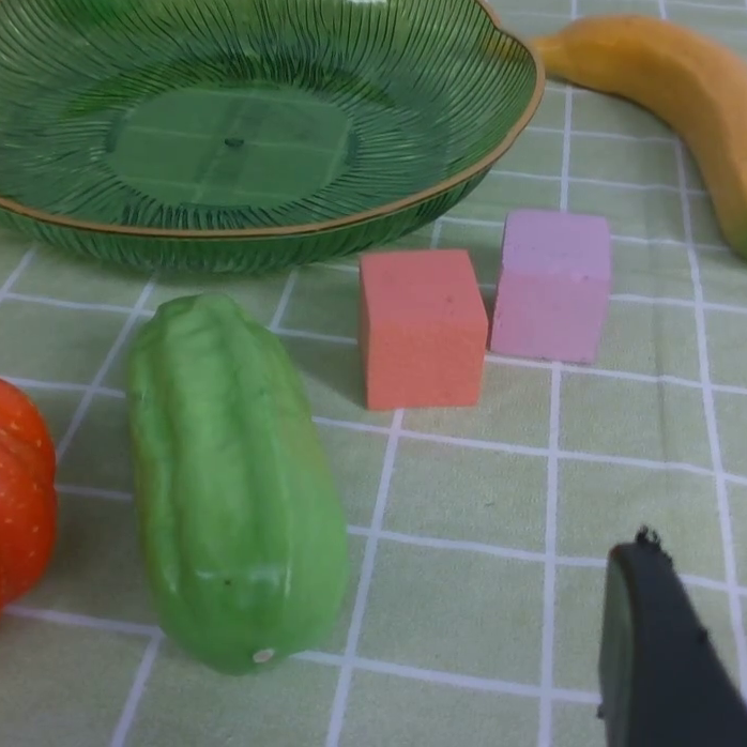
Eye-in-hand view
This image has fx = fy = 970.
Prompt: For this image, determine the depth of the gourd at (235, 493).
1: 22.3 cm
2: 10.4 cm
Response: 1

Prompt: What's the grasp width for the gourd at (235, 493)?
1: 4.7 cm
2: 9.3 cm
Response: 1

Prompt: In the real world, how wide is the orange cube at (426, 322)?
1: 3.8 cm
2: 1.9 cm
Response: 1

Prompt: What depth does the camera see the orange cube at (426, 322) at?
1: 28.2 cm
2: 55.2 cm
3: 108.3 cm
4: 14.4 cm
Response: 1

